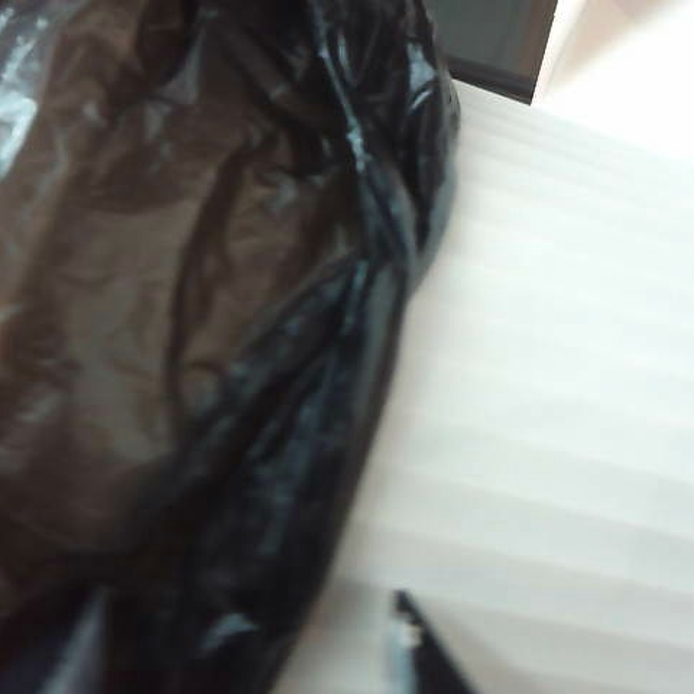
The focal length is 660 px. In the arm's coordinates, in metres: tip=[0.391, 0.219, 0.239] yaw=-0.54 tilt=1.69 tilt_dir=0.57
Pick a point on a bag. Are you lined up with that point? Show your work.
Bag: at (127, 363)
Going straight down, the gripper lands at: (329, 624)
Error right in the image ~ 0.032 m (as if seen from straight overhead; perspective puts the point's pixel left of the landing spot)
Error up in the image ~ -0.015 m (as if seen from straight overhead; perspective puts the point's pixel above the landing spot)
Image right, in the arm's axes = (cos(yaw), sin(yaw)) = (cos(-0.54), sin(-0.54)) = (0.858, -0.514)
Image up, in the arm's axes = (-sin(yaw), cos(yaw)) = (0.514, 0.858)
Move = error right * image right + error up * image up = 0.032 * (0.858, -0.514) + (-0.015) * (0.514, 0.858) = (0.020, -0.029) m
Target = tip + move = (0.391, 0.219) + (0.020, -0.029) = (0.411, 0.190) m
Length of the move = sqrt(0.020**2 + (-0.029)**2) = 0.035 m
Lined up (within 0.02 m)? 0.035 >= 0.02, so no
